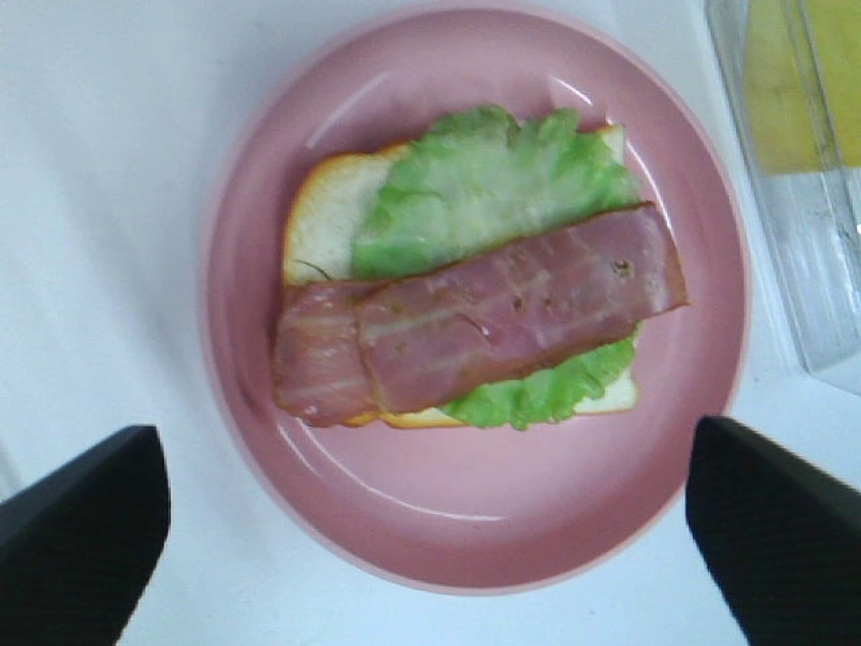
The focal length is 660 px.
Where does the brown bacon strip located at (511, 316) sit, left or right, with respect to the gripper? Right, no doubt.
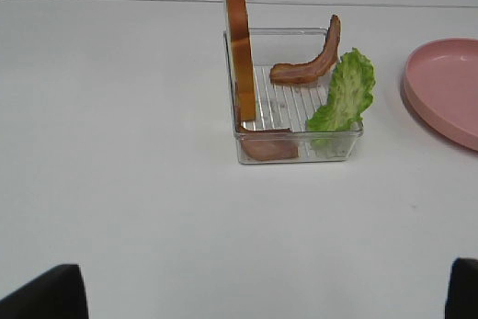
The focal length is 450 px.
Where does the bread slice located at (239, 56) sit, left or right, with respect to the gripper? Left, no doubt.
